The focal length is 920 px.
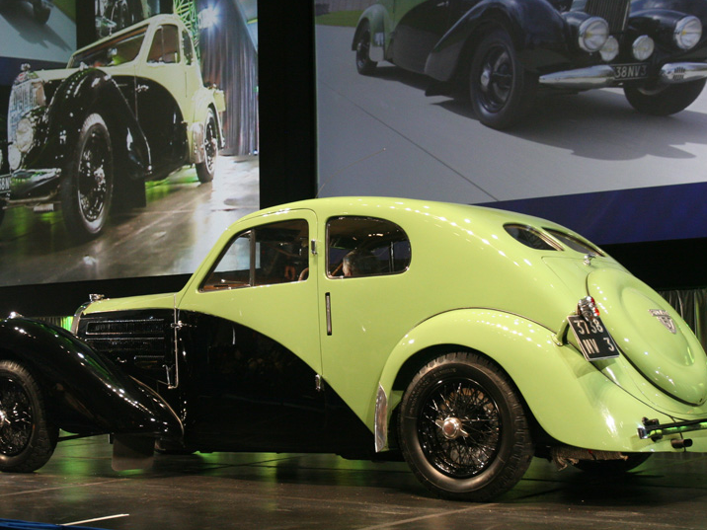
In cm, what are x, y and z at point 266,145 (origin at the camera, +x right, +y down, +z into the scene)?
(-83, -113, 867)

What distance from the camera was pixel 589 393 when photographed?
3.85 m

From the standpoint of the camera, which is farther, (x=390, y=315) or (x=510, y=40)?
(x=510, y=40)

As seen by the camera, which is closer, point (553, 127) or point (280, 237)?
point (280, 237)

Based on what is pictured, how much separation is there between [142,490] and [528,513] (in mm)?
2092

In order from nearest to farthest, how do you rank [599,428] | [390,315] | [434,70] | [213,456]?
[599,428] → [390,315] → [213,456] → [434,70]

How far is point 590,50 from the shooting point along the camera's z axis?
7194 mm

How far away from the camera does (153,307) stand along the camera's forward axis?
544 centimetres

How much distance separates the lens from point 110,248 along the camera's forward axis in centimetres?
997

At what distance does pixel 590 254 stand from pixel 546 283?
33.4 inches

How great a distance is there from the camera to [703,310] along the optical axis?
6.99 m

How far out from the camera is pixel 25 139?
10824 millimetres

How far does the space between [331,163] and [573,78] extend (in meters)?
2.34

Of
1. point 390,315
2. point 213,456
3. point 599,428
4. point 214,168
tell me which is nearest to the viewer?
point 599,428

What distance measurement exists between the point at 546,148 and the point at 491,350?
3.65m

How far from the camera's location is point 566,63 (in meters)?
7.31

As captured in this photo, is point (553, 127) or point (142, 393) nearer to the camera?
point (142, 393)

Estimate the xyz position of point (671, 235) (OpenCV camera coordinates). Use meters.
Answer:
(2.33, -0.22, 6.71)

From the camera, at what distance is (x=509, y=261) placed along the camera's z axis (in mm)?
4208

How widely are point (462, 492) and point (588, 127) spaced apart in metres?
3.93

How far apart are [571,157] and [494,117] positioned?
30.7 inches

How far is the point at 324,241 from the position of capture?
4.79 m

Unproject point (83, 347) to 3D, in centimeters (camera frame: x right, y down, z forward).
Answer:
(-159, 49, 538)
